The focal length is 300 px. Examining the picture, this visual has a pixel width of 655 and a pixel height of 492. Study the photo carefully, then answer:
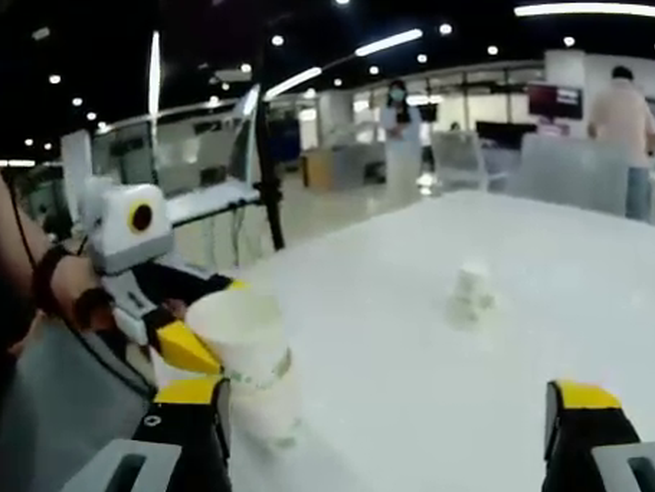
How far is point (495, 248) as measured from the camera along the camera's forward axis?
589 millimetres

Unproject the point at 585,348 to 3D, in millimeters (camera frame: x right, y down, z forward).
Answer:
(309, 130, 259)

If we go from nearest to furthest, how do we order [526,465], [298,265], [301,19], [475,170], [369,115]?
[526,465] → [298,265] → [475,170] → [301,19] → [369,115]

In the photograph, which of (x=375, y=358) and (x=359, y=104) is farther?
(x=359, y=104)

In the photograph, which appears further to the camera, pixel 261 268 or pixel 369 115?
pixel 369 115

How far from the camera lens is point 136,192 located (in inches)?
8.37

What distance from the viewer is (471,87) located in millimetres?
4902

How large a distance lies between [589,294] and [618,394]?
23.1 cm

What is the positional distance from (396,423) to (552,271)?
42.3 centimetres

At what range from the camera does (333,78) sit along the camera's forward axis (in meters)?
5.610

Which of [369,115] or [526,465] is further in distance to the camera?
[369,115]

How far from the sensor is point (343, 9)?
3220 millimetres

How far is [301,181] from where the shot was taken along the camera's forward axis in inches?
243.28

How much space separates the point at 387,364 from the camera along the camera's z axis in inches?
13.01

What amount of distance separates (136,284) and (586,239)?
2.813ft

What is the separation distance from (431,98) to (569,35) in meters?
3.135

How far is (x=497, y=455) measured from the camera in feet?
0.605

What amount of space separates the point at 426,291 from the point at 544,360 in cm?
22.9

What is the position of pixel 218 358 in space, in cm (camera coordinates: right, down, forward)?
(-7.1, 6.9, 17.4)

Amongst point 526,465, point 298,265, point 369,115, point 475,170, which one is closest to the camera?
point 526,465

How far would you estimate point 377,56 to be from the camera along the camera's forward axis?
5.307 metres

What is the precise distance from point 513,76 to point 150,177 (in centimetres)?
727.9

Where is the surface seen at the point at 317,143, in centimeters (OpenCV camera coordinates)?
(-25.3, -209.0, 600.3)
